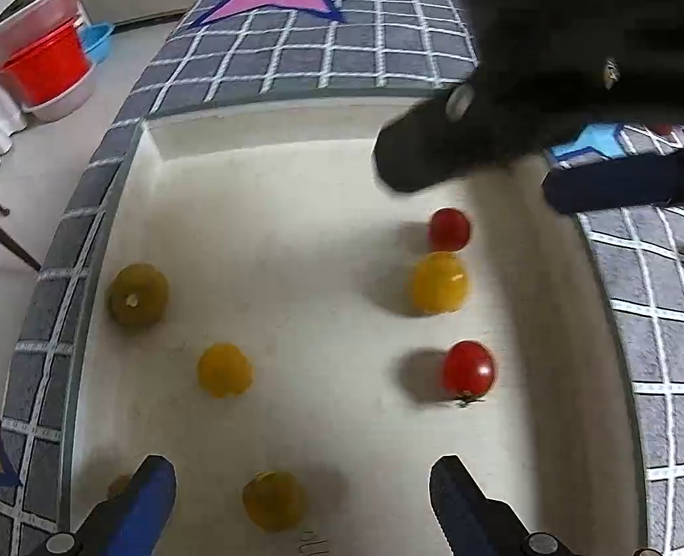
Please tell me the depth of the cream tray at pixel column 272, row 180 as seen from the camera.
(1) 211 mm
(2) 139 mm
1
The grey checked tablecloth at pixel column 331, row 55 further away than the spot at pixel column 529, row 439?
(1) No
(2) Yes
2
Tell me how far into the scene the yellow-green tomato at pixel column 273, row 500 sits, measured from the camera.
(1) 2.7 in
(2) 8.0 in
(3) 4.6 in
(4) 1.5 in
3
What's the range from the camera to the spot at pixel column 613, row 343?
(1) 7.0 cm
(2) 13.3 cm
2
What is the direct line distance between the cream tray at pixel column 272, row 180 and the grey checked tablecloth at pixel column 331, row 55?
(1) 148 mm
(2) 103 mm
1
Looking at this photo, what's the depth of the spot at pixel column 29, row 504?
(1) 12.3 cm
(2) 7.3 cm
1
